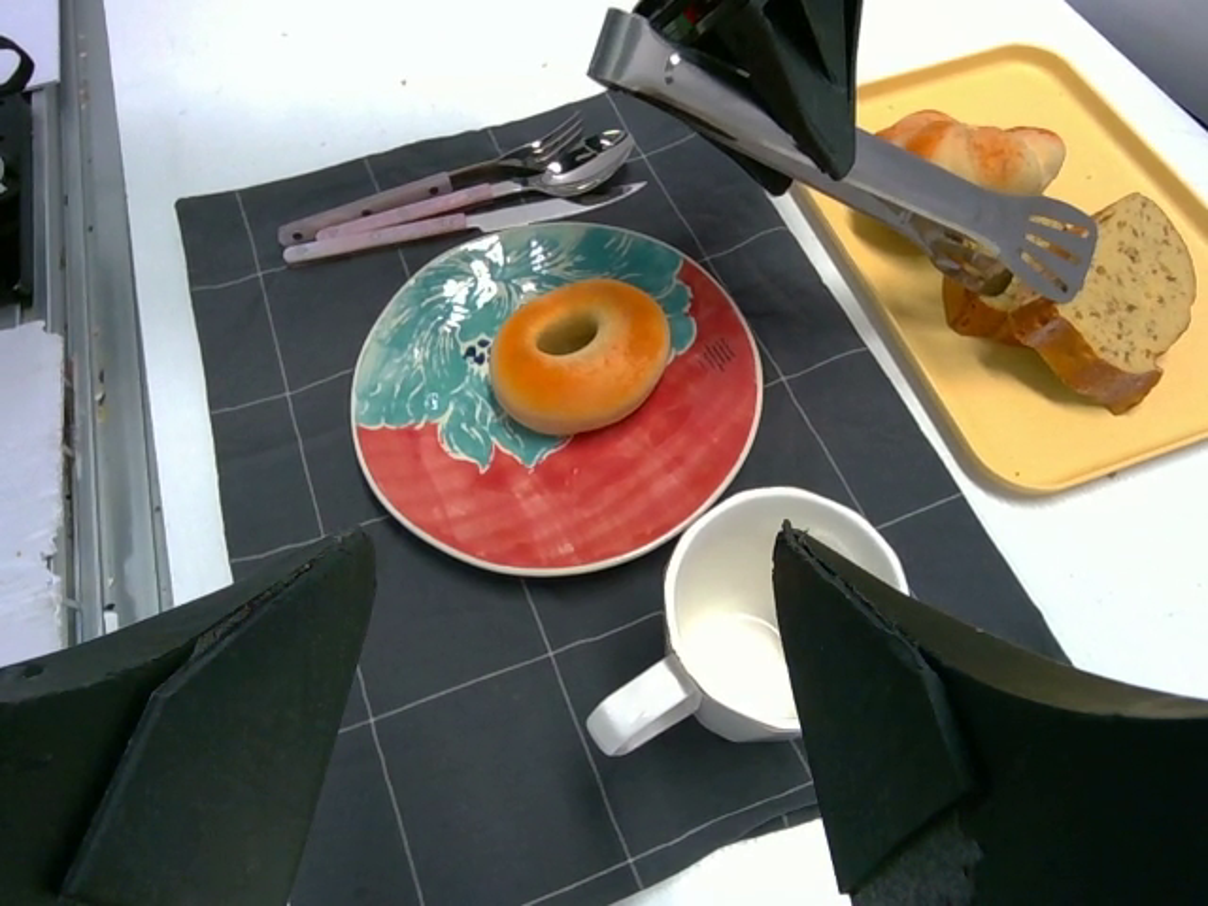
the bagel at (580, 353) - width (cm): 9
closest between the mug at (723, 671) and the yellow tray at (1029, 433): mug
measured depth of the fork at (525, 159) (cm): 48
